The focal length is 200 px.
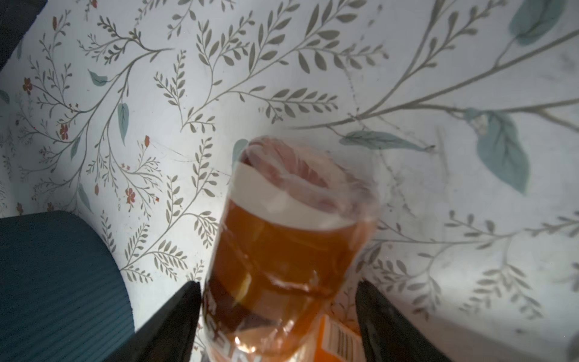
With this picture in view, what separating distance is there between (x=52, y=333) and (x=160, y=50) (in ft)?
0.68

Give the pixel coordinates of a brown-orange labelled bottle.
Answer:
(291, 244)

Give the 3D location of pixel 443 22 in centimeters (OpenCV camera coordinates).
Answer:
(7.3, -6.5, 9.1)

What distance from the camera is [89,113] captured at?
0.615ft

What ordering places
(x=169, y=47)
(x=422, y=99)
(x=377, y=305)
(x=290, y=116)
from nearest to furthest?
(x=377, y=305) → (x=422, y=99) → (x=290, y=116) → (x=169, y=47)

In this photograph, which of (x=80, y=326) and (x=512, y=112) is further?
(x=80, y=326)

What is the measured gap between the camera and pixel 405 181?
0.10m

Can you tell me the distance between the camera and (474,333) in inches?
3.87

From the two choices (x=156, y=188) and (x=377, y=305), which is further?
(x=156, y=188)

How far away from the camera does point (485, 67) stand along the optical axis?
8.7cm

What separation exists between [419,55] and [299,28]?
2.45 inches

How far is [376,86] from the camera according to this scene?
0.10 m

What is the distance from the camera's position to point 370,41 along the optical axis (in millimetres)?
102

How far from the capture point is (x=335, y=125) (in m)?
0.11

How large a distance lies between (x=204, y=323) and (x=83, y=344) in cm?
15.3

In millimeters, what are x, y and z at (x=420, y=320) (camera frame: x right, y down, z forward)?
(74, 70, 106)

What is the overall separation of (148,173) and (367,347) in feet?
0.59

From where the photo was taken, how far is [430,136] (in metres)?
0.10
